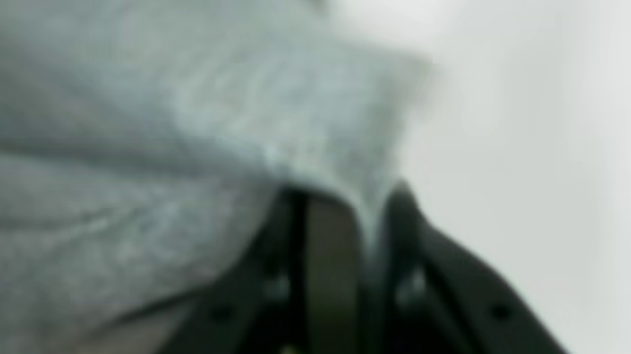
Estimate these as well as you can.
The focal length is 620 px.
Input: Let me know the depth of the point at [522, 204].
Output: About 18.4 cm.
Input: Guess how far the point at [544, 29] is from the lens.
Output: About 19.9 cm.
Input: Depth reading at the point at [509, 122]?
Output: About 19.1 cm.
